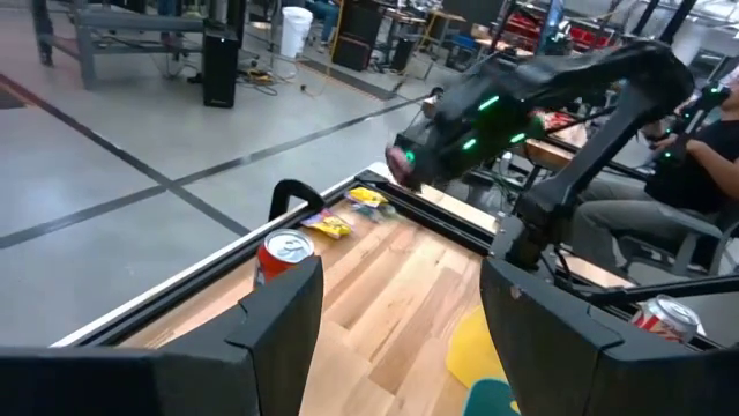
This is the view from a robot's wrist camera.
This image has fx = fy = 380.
1. In this photo, does the spot at pixel (522, 251) lie less than 4 feet from the point the shot was taken from?
yes
2. Which sits in front relative to the camera, the spot at pixel (243, 74) or the spot at pixel (89, 67)? Use a full sentence.
In this photo, of the spot at pixel (243, 74) and the spot at pixel (89, 67), the one closer to the camera is the spot at pixel (89, 67).
3. Okay, the spot at pixel (341, 158) versus the spot at pixel (124, 57): which one's closer to the camera? Use a full sentence.
Depth-wise, of the spot at pixel (341, 158) and the spot at pixel (124, 57), the nearer is the spot at pixel (341, 158).
4. How far is the spot at pixel (124, 57) to the spot at pixel (262, 207)? Use a full sentence.
Measured in 3D, the distance from the spot at pixel (124, 57) to the spot at pixel (262, 207) is 9.1 feet.
5. Camera distance of the spot at pixel (165, 299)? Use a full sentence.
The depth of the spot at pixel (165, 299) is 1.5 feet.
